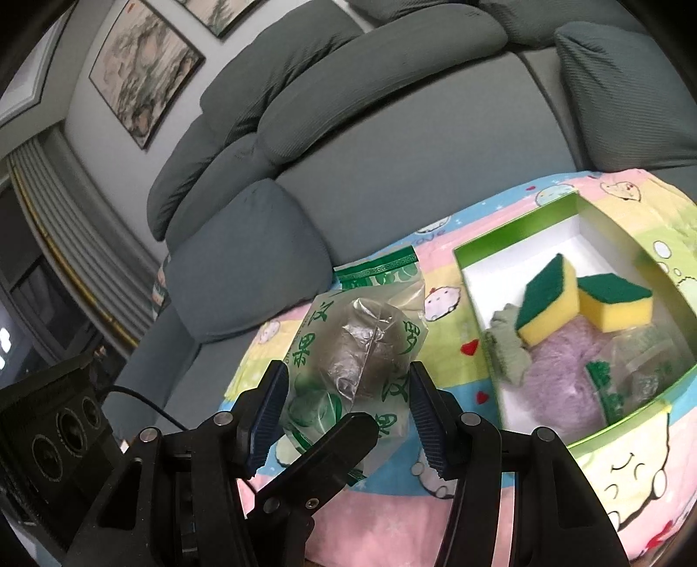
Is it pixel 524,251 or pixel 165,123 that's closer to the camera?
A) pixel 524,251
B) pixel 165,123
A
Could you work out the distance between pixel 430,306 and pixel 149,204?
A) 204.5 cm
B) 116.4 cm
B
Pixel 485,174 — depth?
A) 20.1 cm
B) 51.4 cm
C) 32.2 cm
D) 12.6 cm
B
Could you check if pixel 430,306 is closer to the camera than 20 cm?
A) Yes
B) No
B
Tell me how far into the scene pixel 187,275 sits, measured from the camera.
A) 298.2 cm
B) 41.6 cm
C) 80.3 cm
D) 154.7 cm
C
